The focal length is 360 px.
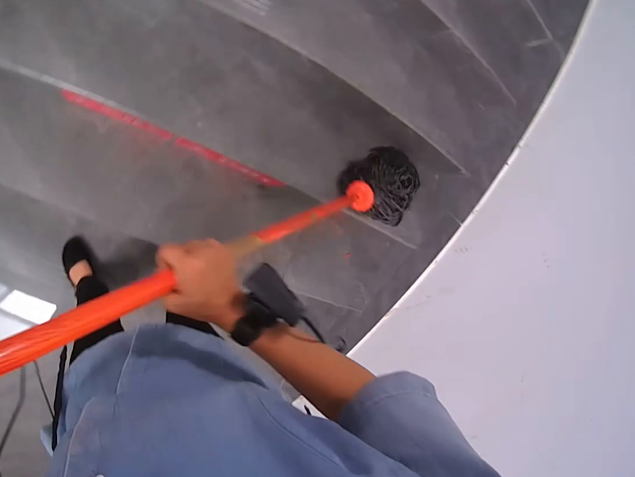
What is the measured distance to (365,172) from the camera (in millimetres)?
982

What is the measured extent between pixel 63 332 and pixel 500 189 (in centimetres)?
108.2

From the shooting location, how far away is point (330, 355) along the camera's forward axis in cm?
37.0

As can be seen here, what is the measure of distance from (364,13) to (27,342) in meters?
0.982

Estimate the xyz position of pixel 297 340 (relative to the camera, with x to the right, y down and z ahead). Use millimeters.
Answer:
(-19, 108, 366)

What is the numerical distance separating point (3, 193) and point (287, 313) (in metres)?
0.908

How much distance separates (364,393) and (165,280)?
0.225 meters

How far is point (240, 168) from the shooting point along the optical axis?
2.940ft

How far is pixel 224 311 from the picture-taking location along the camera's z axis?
1.179ft

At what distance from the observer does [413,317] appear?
108.7 centimetres

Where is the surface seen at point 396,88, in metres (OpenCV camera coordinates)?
(0.230, -0.406, 0.903)

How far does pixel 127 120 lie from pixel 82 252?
43.0 centimetres

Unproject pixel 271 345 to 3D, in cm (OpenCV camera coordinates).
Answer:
(-4.7, 11.4, 36.4)

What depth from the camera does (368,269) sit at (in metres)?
1.251

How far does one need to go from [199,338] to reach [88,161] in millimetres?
584

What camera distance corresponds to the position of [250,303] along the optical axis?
0.353m

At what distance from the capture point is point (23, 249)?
81.4cm

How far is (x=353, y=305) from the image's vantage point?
1.228 metres
